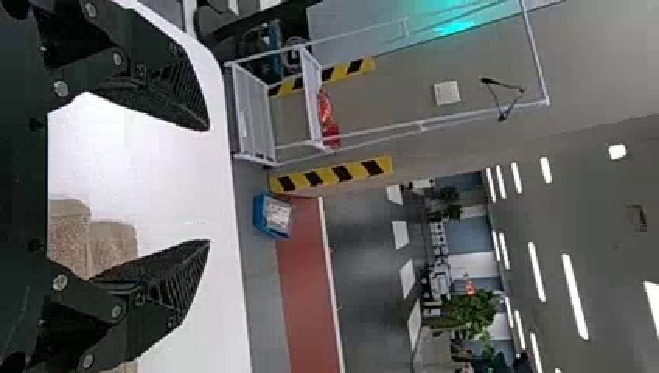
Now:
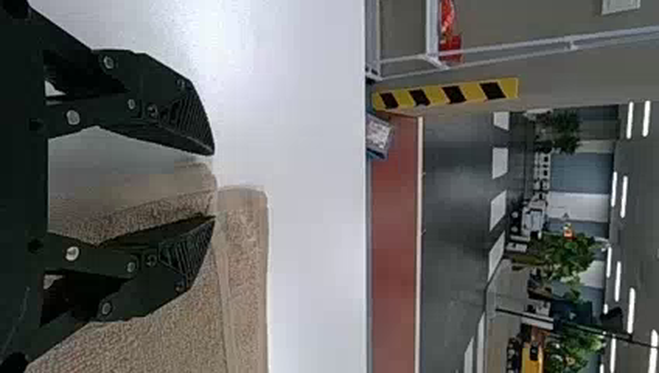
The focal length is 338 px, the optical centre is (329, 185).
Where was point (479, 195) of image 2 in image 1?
[387, 266]
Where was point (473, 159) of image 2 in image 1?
[375, 233]
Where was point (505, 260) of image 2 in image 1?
[425, 327]
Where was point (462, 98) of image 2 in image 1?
[349, 176]
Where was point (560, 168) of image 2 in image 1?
[452, 233]
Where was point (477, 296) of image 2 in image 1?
[405, 369]
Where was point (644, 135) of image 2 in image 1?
[503, 197]
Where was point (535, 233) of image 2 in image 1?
[444, 296]
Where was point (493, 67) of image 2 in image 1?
[368, 148]
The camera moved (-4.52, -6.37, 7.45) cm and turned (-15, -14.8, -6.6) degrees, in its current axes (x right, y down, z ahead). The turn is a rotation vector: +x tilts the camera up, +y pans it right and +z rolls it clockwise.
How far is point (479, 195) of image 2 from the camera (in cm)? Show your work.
Match in image 1: (387, 266)
Lens distortion: small
Without the rotation = (387, 266) rotated by (15, 14.8, 6.6) degrees = (475, 190)
Disparity in y = 190 - 195 = -5 px, too small to triangulate
Depth by eye ~ 504.1 cm
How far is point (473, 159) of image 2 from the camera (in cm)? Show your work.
Match in image 1: (375, 233)
Lens distortion: small
Without the rotation = (375, 233) rotated by (15, 14.8, 6.6) degrees = (468, 155)
Disparity in x = 468 - 473 = -5 px, too small to triangulate
Depth by eye ~ 462.1 cm
